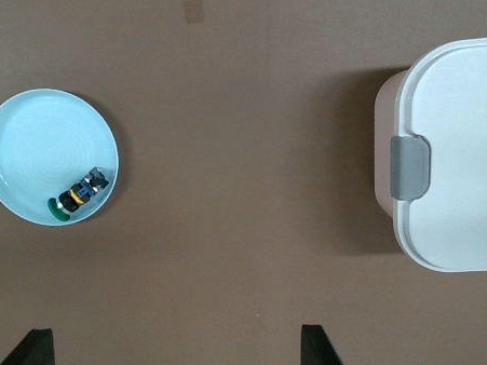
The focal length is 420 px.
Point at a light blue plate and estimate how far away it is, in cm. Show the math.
Position in the image: (45, 138)
Opposite edges: (3, 204), (95, 111)
Apparent span = sqrt((95 - 3)^2 + (204 - 111)^2) = 131 px
Physical span ≈ 18.4 cm
Depth = focal length * physical span / apparent span = 420 * 18.4 / 131 = 59.0 cm
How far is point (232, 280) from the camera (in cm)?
60.8
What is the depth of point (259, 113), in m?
0.562
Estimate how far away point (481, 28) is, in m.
0.537
